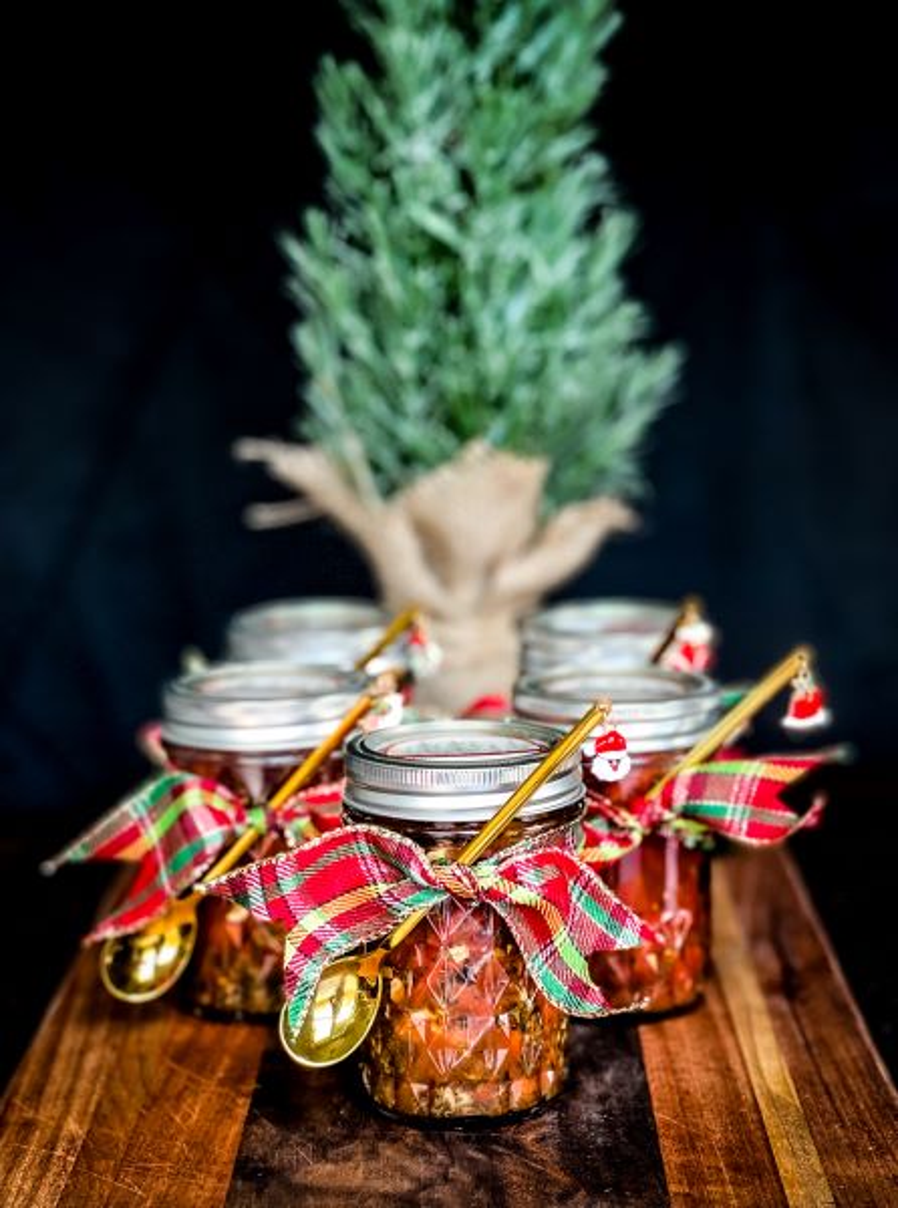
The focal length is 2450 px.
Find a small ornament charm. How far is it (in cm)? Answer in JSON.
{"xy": [691, 643], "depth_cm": 84.7}
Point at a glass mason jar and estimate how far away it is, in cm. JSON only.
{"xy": [462, 947], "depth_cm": 69.6}
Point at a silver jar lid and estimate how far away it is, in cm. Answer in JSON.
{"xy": [456, 770], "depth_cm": 68.3}
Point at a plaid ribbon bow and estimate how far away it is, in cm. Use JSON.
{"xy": [405, 882], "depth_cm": 68.5}
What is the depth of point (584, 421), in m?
1.07
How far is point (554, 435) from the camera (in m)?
1.05
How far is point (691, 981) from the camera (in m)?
0.80
